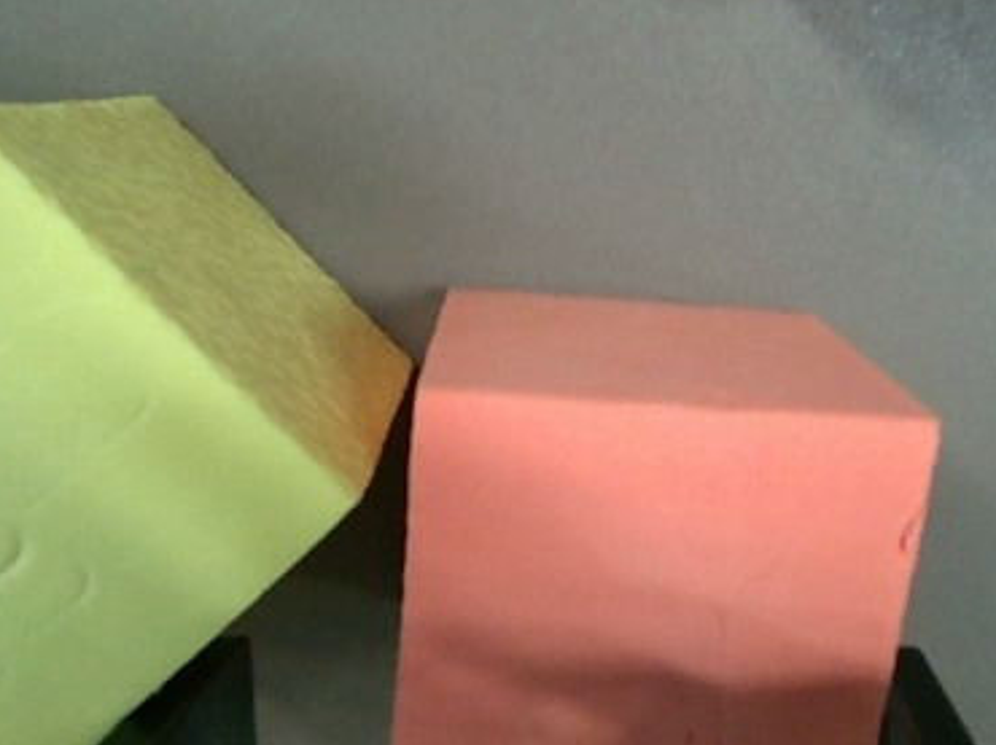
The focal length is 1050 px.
Please find the distance between the orange block at [660, 576] and the gripper's fingertips. Answer in mm.
Answer: 52 mm
To center the gripper on the yellow block at [30, 458], go left or right?
Answer: left
The yellow block at [30, 458] — depth, in mm?
Answer: 109 mm
In the picture from the camera on the wrist, what's the up/down difference between the yellow block at [30, 458] and the gripper's direction line, in mm?
Answer: 51 mm up
